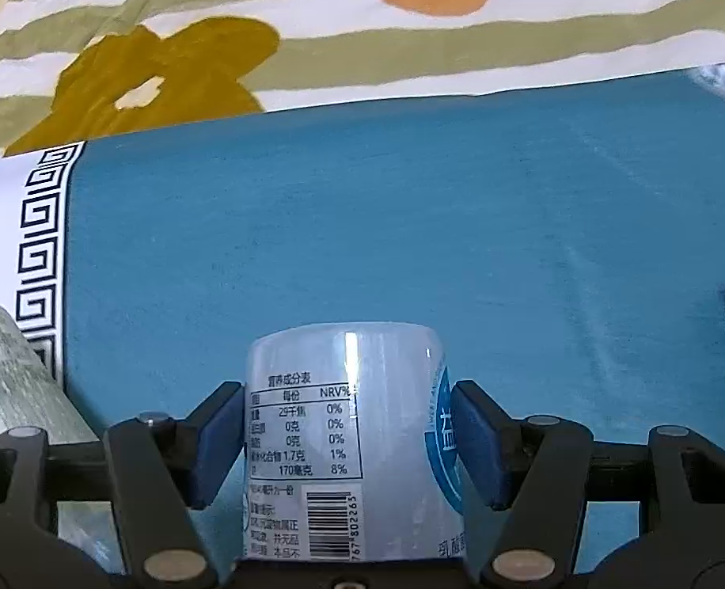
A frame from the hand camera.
1. What's the distance from my viewpoint to the surface at x=304, y=451?
5.1 inches
2. Report the depth value at the surface at x=679, y=511.
2.8 inches
3. Which is closer: the surface at x=500, y=3, the surface at x=465, y=423?
The surface at x=465, y=423
4. From this vantage point, how far off is the surface at x=394, y=370?
5.3 inches
5. Compute the depth of the surface at x=530, y=62 in camera coordinates.
21.4 inches
6. What is the depth value of the surface at x=719, y=197?
11.0 inches
7. Could you tell me how far apart the surface at x=679, y=511 and the surface at x=304, y=451 really are?
3.2 inches
